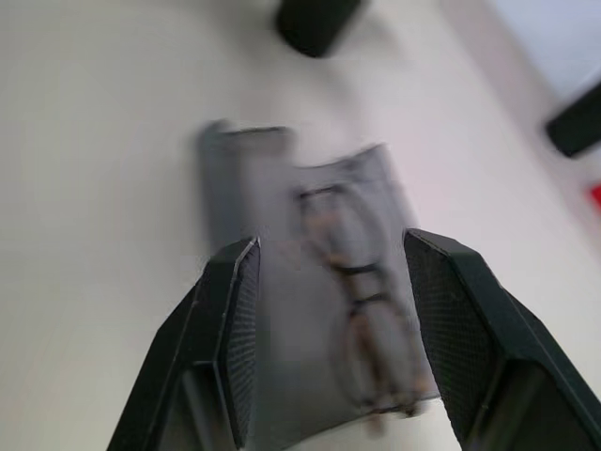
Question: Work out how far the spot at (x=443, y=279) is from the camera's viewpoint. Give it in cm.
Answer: 7.5 centimeters from the camera.

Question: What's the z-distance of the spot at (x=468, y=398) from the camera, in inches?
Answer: Depth: 2.6 inches.

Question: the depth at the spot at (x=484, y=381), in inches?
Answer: 2.4 inches from the camera.

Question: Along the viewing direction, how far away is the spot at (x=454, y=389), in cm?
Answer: Its depth is about 7.1 centimeters.

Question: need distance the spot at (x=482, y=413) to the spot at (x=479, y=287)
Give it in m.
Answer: Roughly 0.021 meters in a straight line.

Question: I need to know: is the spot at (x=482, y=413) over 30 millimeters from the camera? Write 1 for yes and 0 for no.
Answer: 1

